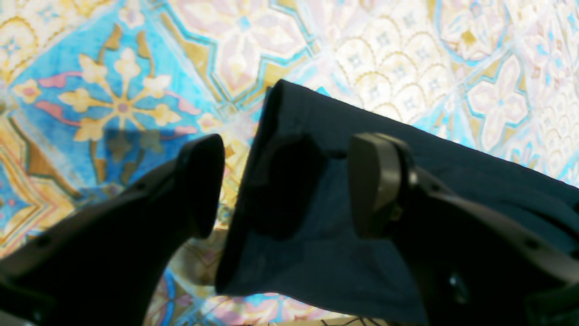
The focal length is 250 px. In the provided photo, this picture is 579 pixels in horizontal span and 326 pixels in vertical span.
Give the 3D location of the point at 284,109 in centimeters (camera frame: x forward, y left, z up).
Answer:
(16.6, 0.7, 3.7)

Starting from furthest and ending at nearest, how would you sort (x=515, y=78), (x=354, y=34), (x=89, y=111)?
(x=515, y=78) → (x=354, y=34) → (x=89, y=111)

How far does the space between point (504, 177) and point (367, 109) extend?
14.7 centimetres

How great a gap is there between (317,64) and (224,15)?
0.069 metres

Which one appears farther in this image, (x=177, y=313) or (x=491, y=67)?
(x=491, y=67)

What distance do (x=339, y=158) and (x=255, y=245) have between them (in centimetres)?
8.8

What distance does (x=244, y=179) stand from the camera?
0.169 metres

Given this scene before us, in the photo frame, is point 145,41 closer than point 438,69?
Yes

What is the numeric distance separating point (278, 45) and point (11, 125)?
164 millimetres

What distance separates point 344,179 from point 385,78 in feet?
0.298

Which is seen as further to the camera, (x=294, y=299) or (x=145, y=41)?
(x=294, y=299)

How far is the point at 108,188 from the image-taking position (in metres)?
0.154

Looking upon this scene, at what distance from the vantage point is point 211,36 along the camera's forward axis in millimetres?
154

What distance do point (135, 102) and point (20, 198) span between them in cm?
8.8

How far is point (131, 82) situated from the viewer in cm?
14.8

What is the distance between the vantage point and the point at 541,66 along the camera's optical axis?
245 millimetres

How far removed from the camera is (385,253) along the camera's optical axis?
0.207 metres

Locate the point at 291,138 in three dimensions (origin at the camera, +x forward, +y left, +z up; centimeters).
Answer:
(15.8, 0.2, 1.7)

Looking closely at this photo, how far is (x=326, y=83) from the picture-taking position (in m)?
0.180

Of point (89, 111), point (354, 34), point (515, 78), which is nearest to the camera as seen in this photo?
point (89, 111)

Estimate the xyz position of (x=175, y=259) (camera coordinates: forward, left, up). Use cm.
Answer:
(17.1, 8.3, -6.6)

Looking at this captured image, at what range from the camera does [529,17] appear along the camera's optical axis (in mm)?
227

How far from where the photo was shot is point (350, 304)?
20.9 cm
